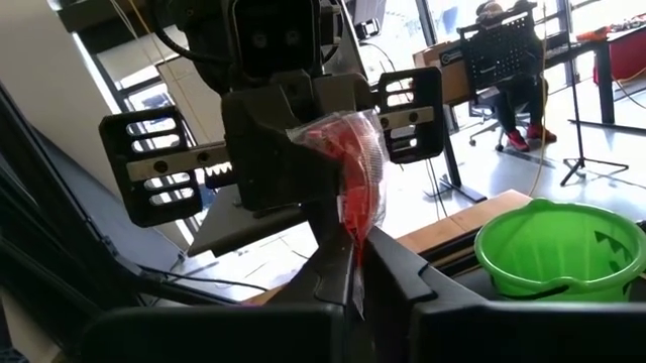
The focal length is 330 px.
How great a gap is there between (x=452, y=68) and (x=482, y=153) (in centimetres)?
127.2

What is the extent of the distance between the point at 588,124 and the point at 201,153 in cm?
368.9

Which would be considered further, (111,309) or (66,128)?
(66,128)

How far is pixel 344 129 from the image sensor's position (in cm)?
10.5

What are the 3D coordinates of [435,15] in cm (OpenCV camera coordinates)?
(113.6, -178.1, 348.1)

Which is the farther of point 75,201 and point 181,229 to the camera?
point 181,229

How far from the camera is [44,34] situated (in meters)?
2.673

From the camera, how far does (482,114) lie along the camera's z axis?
3.289m

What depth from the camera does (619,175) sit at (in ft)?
6.884

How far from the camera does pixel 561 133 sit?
115.02 inches

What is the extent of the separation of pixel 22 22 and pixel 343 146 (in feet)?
12.285

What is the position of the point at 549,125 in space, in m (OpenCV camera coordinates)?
(1.997, -0.510, 2.942)

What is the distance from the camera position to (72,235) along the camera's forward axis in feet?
1.477

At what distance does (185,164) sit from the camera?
0.529ft

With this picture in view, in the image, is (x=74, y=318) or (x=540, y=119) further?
(x=540, y=119)

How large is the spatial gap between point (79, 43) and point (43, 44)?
23.9cm

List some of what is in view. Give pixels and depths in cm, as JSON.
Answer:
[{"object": "red candy", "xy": [351, 165], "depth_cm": 10.4}]

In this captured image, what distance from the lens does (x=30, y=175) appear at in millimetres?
412
